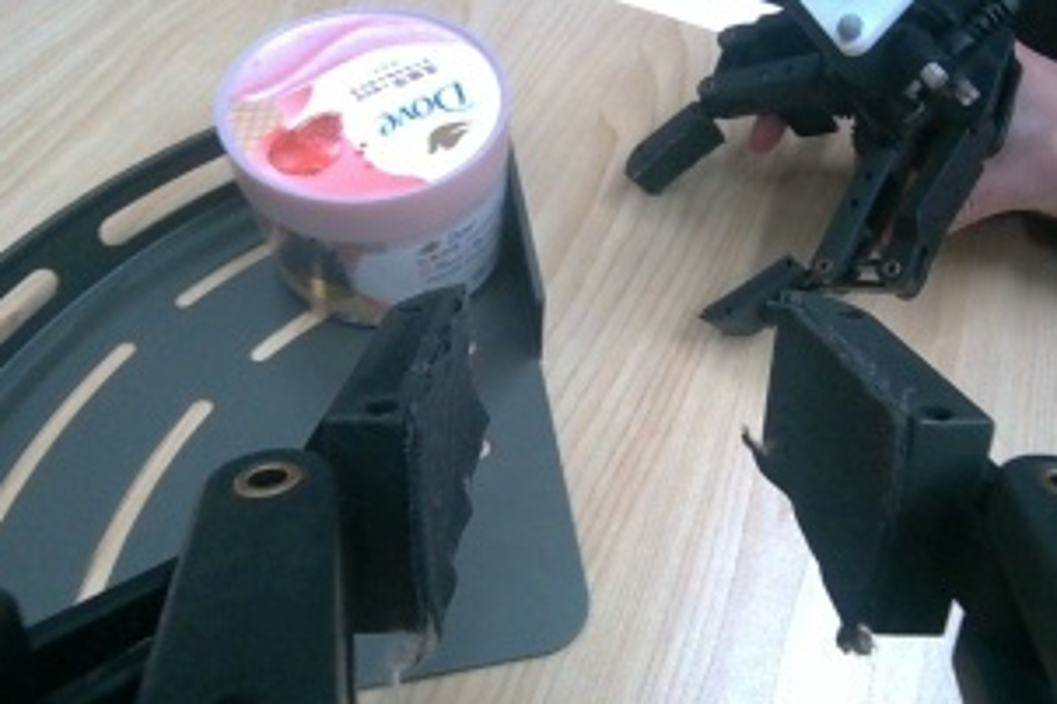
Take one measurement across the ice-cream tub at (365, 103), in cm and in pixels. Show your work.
Real size ≈ 8.7 cm
Edges: (249, 201), (508, 114)
Size in the image = √((508 − 249)² + (201 − 114)²) = 273 px
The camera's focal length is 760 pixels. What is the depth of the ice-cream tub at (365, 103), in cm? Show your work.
Distance = focal length × real size ÷ size in the image = 760 × 8.7 ÷ 273 = 24.2 cm
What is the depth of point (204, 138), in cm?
28.4
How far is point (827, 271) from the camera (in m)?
0.259
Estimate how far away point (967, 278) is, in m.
0.317
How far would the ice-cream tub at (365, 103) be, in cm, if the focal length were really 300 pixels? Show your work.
Distance = focal length × real size ÷ size in the image = 300 × 8.7 ÷ 273 = 9.6 cm
